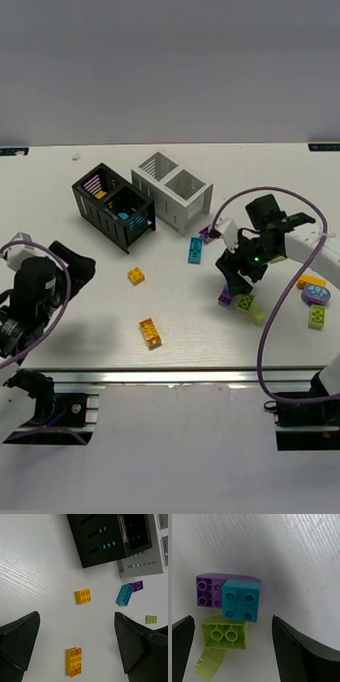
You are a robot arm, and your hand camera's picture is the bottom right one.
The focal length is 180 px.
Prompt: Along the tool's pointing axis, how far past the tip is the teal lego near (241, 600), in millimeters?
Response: 15 mm

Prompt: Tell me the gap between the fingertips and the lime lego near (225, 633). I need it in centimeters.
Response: 4.6 cm

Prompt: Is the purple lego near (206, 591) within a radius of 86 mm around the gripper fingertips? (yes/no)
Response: yes

